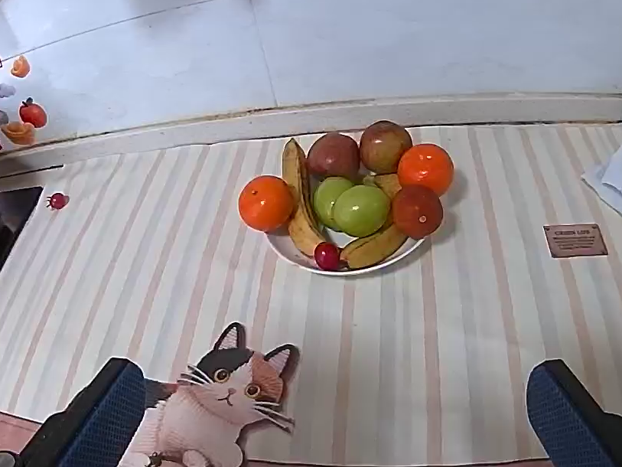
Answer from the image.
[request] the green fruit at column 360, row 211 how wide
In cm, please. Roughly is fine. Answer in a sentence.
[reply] A grasp on the green fruit at column 360, row 211 requires a jaw opening of about 6 centimetres.
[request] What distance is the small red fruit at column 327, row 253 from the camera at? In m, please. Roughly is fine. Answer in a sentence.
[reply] Seen from the camera, the small red fruit at column 327, row 253 lies at a depth of 0.52 metres.
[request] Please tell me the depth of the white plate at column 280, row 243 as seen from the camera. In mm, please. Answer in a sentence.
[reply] From the viewpoint of this photo, the white plate at column 280, row 243 is 555 millimetres away.
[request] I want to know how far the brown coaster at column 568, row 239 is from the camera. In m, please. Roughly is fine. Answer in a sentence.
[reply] The z-distance from the camera to the brown coaster at column 568, row 239 is 0.54 metres.
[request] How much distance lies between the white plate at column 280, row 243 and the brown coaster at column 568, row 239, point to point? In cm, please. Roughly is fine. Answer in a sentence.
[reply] The 3D distance between the white plate at column 280, row 243 and the brown coaster at column 568, row 239 comes to 35 centimetres.
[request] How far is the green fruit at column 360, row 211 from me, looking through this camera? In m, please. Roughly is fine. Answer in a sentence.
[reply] The green fruit at column 360, row 211 lies at roughly 0.51 metres from the camera.
